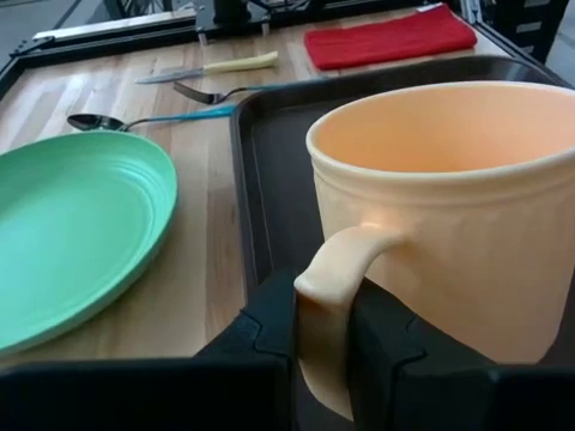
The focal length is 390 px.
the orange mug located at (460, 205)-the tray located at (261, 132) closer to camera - The orange mug.
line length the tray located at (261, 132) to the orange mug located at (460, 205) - 37.5 cm.
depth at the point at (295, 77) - 53.8 cm.
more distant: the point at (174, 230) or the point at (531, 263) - The point at (174, 230).
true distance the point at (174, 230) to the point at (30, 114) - 36.0 cm.
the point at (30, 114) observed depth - 54.7 cm.
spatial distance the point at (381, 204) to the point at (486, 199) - 2.5 cm.
